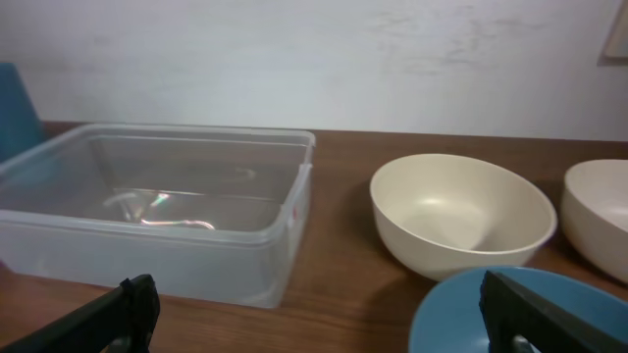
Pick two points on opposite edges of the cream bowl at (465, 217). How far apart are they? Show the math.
True size ≈ 16.0 cm
Edges: (377, 226), (544, 195)
Apparent size = √((544 − 377)² + (226 − 195)²) = 170 px
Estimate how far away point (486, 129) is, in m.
0.579
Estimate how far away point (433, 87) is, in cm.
55.7
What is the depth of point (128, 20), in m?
0.593
